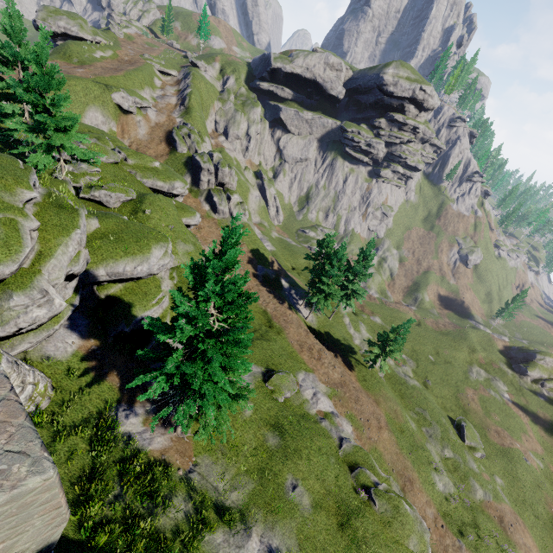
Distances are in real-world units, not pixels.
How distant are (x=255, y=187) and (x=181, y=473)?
2420 inches

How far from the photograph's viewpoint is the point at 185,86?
197 ft

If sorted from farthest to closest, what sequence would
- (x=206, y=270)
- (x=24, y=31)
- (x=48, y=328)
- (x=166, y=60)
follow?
(x=166, y=60) > (x=24, y=31) > (x=48, y=328) > (x=206, y=270)

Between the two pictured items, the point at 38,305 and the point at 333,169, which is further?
the point at 333,169

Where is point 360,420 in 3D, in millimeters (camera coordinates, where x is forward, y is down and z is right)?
(30469, 15853, 9283)

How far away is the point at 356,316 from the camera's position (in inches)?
2174

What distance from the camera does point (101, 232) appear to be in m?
19.0

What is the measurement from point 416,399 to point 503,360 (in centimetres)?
3541

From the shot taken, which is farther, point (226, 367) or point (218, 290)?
point (226, 367)

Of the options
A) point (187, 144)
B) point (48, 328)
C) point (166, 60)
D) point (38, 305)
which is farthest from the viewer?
point (166, 60)

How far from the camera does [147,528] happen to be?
1170 cm

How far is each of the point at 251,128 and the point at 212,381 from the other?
67.1 metres

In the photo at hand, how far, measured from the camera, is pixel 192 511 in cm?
1355

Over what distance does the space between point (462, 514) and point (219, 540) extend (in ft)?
90.6

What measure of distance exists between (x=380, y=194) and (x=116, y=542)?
82597 mm

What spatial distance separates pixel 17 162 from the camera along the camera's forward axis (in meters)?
15.9

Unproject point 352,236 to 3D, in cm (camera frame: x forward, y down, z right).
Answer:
(7569, -1100, 2070)

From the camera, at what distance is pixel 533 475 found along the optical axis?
39.1 meters

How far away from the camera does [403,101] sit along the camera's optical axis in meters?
67.8

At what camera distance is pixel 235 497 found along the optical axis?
641 inches

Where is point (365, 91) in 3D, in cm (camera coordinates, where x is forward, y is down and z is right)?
(6981, -4680, 2258)

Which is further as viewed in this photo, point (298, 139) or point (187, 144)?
point (298, 139)

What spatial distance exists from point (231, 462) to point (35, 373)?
12.4m
